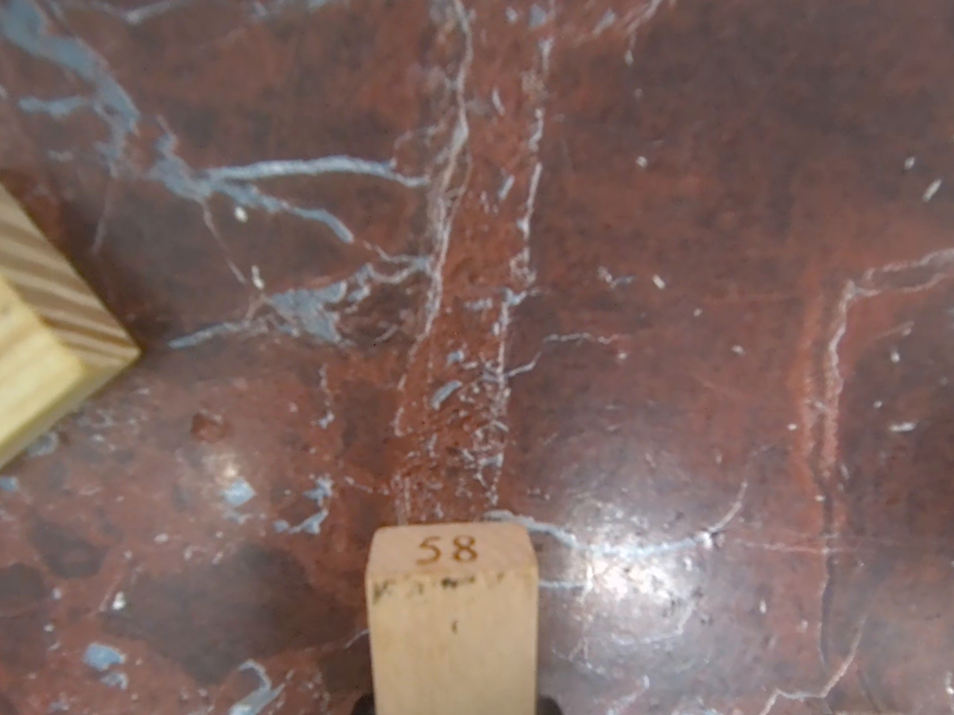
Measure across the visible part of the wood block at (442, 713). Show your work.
Actual span ≈ 2.4 cm
Endpoints: (376, 713), (535, 713)
Apparent span = 535 − 376 = 159 px
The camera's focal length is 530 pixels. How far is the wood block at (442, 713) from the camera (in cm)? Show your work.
Depth = focal length × actual span / apparent span = 530 × 2.4 / 159 = 8.0 cm
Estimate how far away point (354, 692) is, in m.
0.097
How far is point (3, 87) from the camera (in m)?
0.068
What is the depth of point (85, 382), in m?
0.068
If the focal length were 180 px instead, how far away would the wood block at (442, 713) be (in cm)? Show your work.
Depth = focal length × actual span / apparent span = 180 × 2.4 / 159 = 2.7 cm
